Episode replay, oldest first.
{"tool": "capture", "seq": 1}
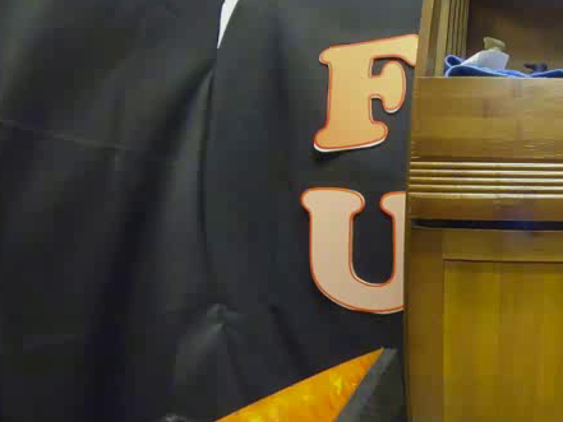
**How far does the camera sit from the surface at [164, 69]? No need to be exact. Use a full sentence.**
The camera is separated from the surface at [164, 69] by 92 centimeters.

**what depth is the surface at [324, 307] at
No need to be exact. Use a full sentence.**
The estimated depth of the surface at [324, 307] from the camera is 101 centimeters.

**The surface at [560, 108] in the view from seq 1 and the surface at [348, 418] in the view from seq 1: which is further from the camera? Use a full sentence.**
From the camera's viewpoint, the farther of the surface at [560, 108] in the view from seq 1 and the surface at [348, 418] in the view from seq 1 is the surface at [560, 108] in the view from seq 1.

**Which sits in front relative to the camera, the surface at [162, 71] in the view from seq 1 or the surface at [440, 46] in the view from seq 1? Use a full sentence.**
Of the two, the surface at [162, 71] in the view from seq 1 and the surface at [440, 46] in the view from seq 1, the one nearest the camera is the surface at [440, 46] in the view from seq 1.

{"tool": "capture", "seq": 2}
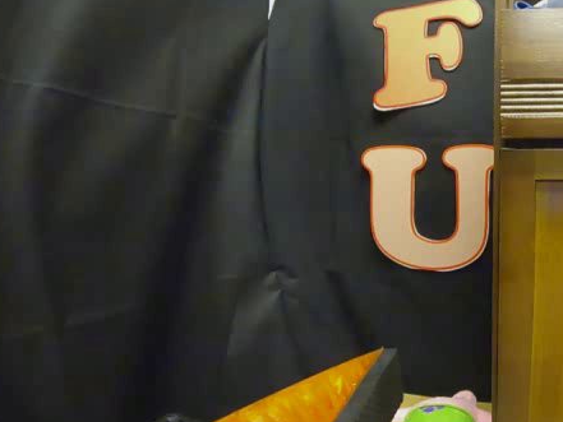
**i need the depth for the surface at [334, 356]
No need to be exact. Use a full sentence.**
From the lens, the surface at [334, 356] is about 106 centimeters away.

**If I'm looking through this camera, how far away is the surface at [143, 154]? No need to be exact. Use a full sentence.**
The range from the camera to the surface at [143, 154] is 75 centimeters.

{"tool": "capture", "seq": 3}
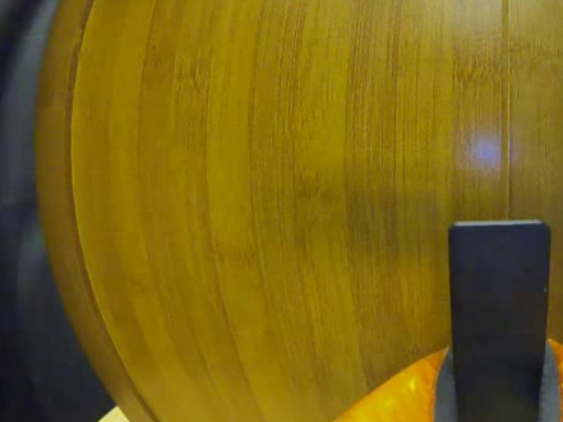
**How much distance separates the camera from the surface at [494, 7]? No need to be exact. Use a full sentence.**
The surface at [494, 7] has a depth from the camera of 12 centimeters.

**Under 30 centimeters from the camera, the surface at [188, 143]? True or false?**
True.

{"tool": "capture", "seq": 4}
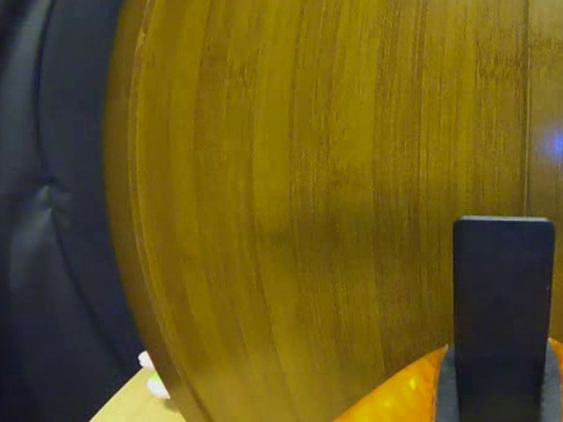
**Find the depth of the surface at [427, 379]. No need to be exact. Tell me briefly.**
The scene depth at the surface at [427, 379] is 11 centimeters.

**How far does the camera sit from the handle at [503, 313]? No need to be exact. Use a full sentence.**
As far as I can tell, the handle at [503, 313] is 10 centimeters from the camera.

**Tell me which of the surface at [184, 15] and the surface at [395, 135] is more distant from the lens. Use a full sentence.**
Measured from the camera, the farther of the surface at [184, 15] and the surface at [395, 135] is the surface at [184, 15].

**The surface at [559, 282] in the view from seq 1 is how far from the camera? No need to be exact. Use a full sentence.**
Looking through the camera, the surface at [559, 282] in the view from seq 1 is about 29 centimeters away.

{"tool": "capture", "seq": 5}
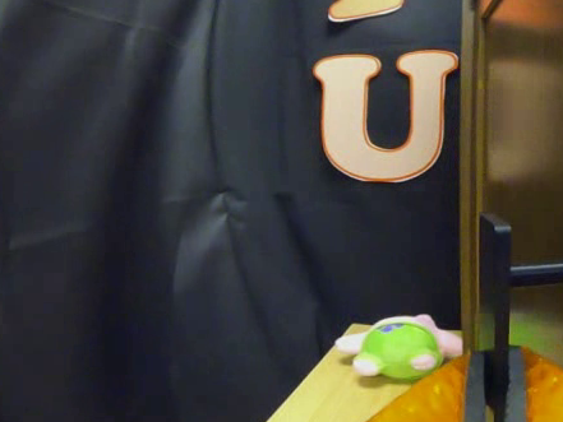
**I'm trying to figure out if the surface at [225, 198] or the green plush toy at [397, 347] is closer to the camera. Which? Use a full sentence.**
Depth-wise, of the surface at [225, 198] and the green plush toy at [397, 347], the nearer is the green plush toy at [397, 347].

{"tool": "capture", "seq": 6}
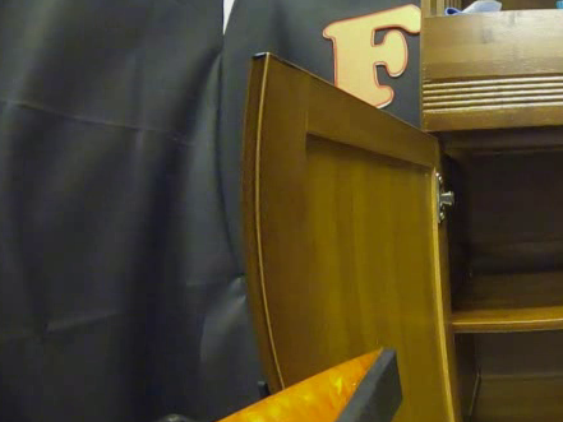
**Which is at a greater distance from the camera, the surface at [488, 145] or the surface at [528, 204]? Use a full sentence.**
Of the surface at [488, 145] and the surface at [528, 204], the more remote from the camera is the surface at [528, 204].

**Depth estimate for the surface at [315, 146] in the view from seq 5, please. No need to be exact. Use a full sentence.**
The surface at [315, 146] in the view from seq 5 is at a depth of 98 centimeters.

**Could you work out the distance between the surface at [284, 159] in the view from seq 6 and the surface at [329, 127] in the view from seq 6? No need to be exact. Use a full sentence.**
distance from the surface at [284, 159] in the view from seq 6 to the surface at [329, 127] in the view from seq 6 is roughly 5 centimeters

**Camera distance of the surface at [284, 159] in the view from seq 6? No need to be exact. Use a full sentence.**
Seen from the camera, the surface at [284, 159] in the view from seq 6 lies at a depth of 20 centimeters.

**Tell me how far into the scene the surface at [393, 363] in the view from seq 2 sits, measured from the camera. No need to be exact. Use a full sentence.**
Along the camera's viewing axis, the surface at [393, 363] in the view from seq 2 is 15 centimeters out.

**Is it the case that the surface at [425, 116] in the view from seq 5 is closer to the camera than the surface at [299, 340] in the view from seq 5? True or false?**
True.

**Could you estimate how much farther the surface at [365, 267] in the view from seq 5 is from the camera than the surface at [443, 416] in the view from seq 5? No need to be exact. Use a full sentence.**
How much farther the surface at [365, 267] in the view from seq 5 is than the surface at [443, 416] in the view from seq 5 from the camera: 90 centimeters.

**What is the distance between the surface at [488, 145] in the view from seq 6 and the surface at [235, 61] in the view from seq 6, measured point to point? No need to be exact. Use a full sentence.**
Between the surface at [488, 145] in the view from seq 6 and the surface at [235, 61] in the view from seq 6, the distance is 92 centimeters.

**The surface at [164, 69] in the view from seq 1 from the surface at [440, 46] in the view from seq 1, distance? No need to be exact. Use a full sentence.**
The surface at [440, 46] in the view from seq 1 lies at a distance from the surface at [164, 69] in the view from seq 1 of about 69 centimeters.

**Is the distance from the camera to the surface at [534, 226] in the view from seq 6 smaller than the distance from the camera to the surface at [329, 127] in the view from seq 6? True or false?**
False.

